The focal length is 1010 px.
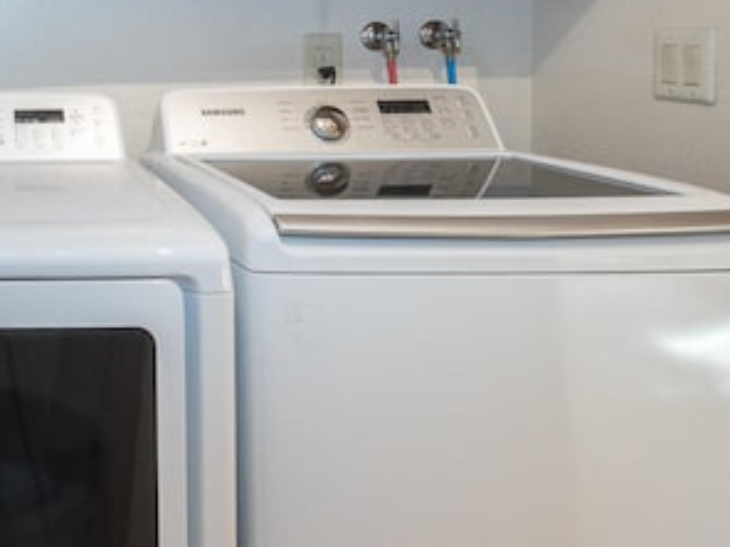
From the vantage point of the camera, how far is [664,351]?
1.18m

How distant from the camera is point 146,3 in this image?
2.06 meters

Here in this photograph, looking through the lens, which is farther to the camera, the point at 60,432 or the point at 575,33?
the point at 575,33

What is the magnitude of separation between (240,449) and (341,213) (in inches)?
11.3

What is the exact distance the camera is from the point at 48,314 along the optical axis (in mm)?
1063

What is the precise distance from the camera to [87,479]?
107 centimetres

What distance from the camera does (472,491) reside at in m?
1.14

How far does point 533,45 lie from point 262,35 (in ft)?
1.88

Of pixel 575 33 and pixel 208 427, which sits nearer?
pixel 208 427

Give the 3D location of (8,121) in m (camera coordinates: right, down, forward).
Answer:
(-0.64, -0.28, 1.76)

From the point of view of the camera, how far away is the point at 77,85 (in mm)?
2039

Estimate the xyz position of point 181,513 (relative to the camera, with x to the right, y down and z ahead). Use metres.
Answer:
(-0.20, 0.26, 1.09)

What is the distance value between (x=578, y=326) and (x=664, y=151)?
2.21 ft

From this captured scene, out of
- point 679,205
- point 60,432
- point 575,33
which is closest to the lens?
point 60,432

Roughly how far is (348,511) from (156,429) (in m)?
0.23

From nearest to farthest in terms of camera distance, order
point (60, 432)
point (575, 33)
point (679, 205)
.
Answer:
point (60, 432) → point (679, 205) → point (575, 33)

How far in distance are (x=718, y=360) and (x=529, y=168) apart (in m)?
0.57

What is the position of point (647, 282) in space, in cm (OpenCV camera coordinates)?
(31, 1, 117)

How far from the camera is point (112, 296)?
1076 mm

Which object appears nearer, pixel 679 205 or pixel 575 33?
pixel 679 205

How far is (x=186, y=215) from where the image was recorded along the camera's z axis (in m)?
1.21

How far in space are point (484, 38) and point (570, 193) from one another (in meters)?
0.90

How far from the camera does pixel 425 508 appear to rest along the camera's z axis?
1.13 meters
